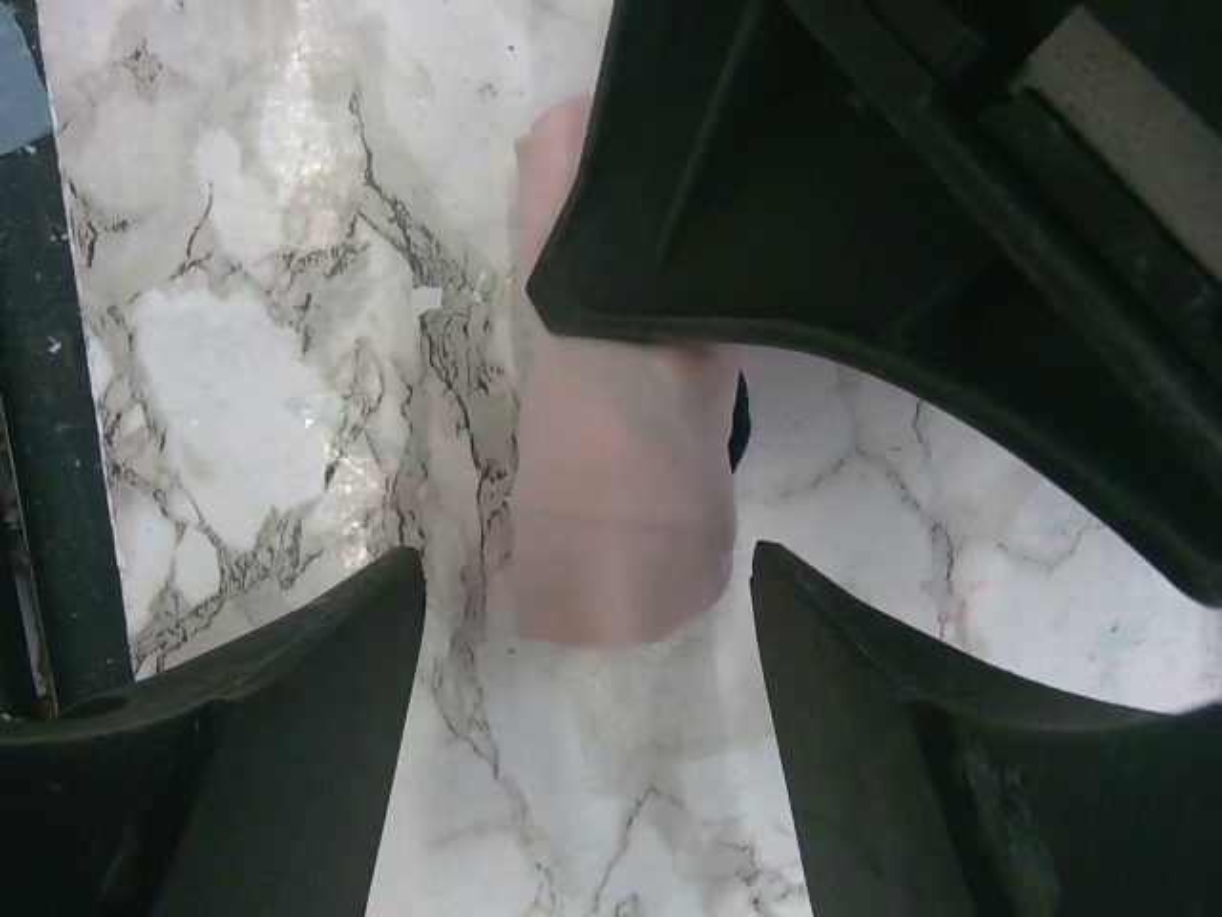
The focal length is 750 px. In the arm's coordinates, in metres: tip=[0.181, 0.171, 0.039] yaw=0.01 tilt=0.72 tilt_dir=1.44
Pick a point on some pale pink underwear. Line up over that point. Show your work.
Pale pink underwear: at (621, 505)
Where the gripper would land: (585, 561)
Offset right in the picture: about 0.005 m
Offset up in the picture: about 0.015 m
Picture right, in the arm's axes = (cos(yaw), sin(yaw)) = (cos(0.01), sin(0.01)) = (1.000, 0.010)
Picture up, in the arm's axes = (-sin(yaw), cos(yaw)) = (-0.010, 1.000)
Move = offset right * picture right + offset up * picture up = 0.005 * (1.000, 0.010) + 0.015 * (-0.010, 1.000) = (0.005, 0.015) m
Goal = tip + move = (0.181, 0.171) + (0.005, 0.015) = (0.186, 0.186) m
Length of the move = sqrt(0.005^2 + 0.015^2) = 0.016 m
Lined up before moving (within 0.02 m)? 0.016 < 0.02, so yes
